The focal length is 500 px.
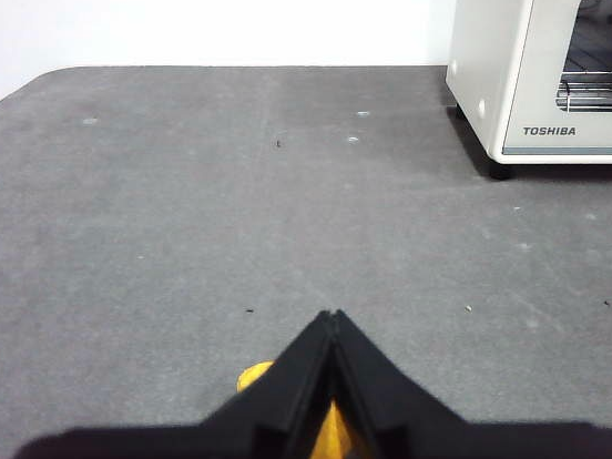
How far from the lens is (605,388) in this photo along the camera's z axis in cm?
25.1

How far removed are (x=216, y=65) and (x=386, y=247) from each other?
49.7 cm

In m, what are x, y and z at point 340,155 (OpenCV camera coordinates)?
(0.034, -0.072, 0.486)

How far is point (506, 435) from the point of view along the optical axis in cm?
5.4

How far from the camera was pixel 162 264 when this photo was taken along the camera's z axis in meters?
0.352

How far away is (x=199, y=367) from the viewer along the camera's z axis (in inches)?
10.82

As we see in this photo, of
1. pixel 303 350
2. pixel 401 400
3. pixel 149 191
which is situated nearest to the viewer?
pixel 401 400

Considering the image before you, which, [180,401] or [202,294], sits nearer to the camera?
[180,401]

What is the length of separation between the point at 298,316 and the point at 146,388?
0.299 feet

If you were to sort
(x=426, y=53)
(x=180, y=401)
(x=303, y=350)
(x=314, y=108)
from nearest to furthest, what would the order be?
(x=303, y=350) → (x=180, y=401) → (x=314, y=108) → (x=426, y=53)

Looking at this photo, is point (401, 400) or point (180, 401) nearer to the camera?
point (401, 400)

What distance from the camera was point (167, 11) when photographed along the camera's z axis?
2.288 ft

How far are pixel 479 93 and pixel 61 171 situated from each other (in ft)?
1.261

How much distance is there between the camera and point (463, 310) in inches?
11.90

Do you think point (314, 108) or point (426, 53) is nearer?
point (314, 108)

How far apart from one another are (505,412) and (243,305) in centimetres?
15.9

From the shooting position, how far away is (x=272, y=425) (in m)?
0.078

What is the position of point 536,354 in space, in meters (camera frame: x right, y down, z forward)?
(0.126, 0.068, 0.271)

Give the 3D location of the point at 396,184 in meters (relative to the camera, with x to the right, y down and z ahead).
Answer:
(0.079, -0.039, 0.436)

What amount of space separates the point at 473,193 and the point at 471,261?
9.7 cm

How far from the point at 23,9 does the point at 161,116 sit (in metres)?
0.299

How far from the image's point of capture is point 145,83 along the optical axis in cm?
68.1

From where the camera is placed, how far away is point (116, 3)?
0.693m
